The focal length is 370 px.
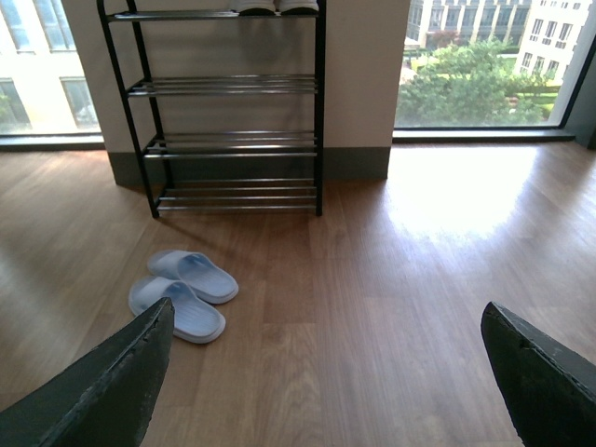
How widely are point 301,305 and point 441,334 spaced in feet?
0.968

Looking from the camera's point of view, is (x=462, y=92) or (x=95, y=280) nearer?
(x=95, y=280)

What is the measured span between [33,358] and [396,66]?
1.158 m

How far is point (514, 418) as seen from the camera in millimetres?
85

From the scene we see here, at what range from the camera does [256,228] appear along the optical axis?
107.4 cm

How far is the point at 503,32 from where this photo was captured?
4.721ft

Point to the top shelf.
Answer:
(185,16)

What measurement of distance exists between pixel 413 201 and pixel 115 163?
102.0cm

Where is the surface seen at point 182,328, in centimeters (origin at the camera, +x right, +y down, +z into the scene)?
(-22.9, 19.8, 72.9)

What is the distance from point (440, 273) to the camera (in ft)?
2.965

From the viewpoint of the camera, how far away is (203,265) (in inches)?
34.19

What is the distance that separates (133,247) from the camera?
99.0 centimetres

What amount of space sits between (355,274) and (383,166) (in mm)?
533

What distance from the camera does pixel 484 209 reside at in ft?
3.837

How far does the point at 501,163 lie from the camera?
148.0cm

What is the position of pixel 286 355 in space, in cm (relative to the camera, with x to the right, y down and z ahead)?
(-2.3, 24.3, 70.8)

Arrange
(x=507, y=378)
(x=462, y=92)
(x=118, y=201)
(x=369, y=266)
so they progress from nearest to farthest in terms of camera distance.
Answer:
(x=507, y=378), (x=369, y=266), (x=118, y=201), (x=462, y=92)

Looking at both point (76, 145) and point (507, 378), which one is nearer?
point (507, 378)
